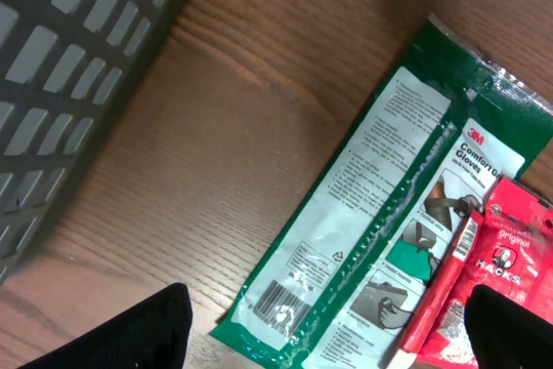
Please work out how wide the white barcode @ x=281, y=309 is. -> Approximately 3.7 cm.
Need depth of the red snack packet @ x=534, y=257 from the camera. -> Approximately 24.8 cm.
